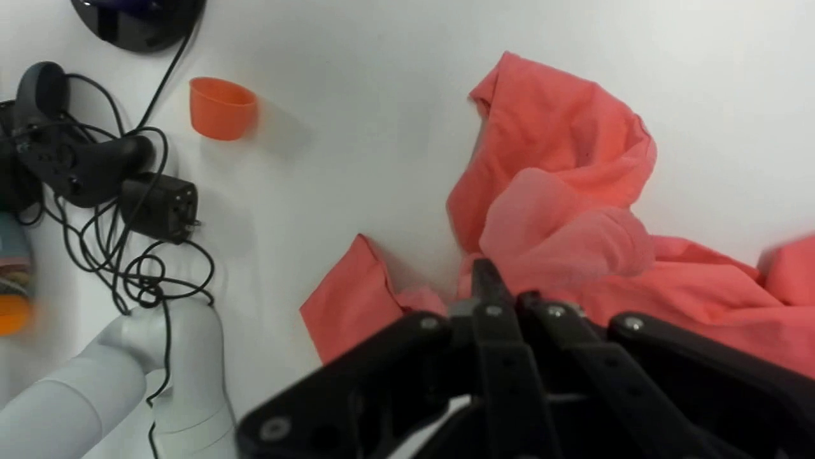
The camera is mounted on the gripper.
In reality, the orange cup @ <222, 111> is 6.2 centimetres wide.
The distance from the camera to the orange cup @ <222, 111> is 41.7 centimetres.
